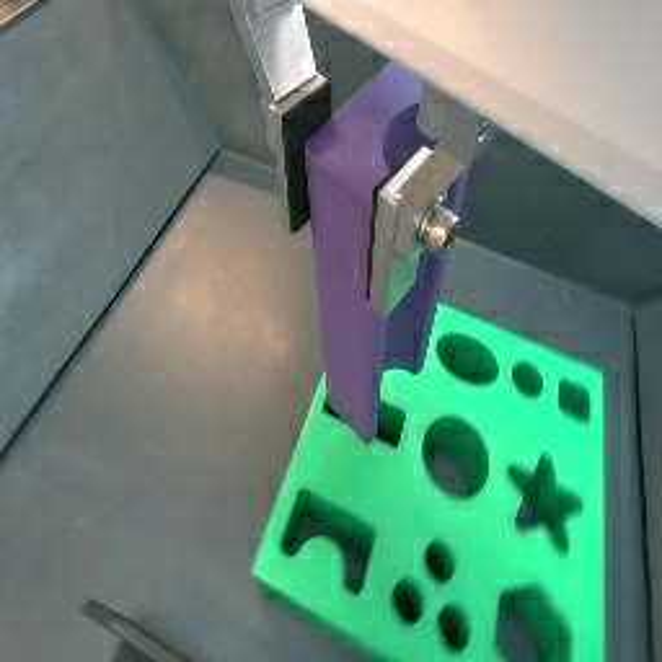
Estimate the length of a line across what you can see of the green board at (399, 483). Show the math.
Actual size ~ 24.7 cm
Endpoints: (285, 483), (603, 483)
Apparent size = 603 - 285 = 318 px
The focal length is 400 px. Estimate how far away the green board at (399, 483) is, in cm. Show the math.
Distance = focal length * actual size / apparent size = 400 * 24.7 / 318 = 31.1 cm
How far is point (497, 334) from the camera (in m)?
0.373
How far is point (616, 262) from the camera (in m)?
0.437
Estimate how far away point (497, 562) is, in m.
0.284
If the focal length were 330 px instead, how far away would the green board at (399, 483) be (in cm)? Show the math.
Distance = focal length * actual size / apparent size = 330 * 24.7 / 318 = 25.6 cm
